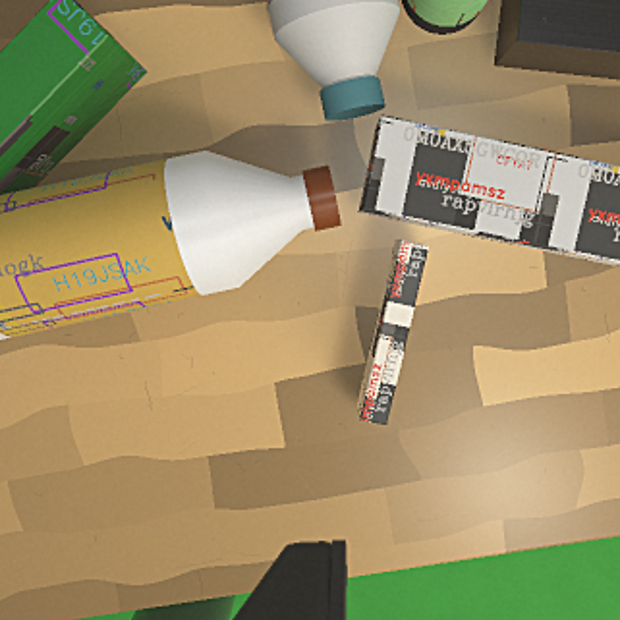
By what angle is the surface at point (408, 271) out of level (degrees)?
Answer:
0°.
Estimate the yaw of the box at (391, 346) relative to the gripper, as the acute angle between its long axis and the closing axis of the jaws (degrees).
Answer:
76°.
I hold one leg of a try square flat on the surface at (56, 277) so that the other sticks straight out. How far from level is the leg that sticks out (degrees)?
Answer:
71°.
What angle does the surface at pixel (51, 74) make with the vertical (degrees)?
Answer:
89°.
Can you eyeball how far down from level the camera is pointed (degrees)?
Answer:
85°.
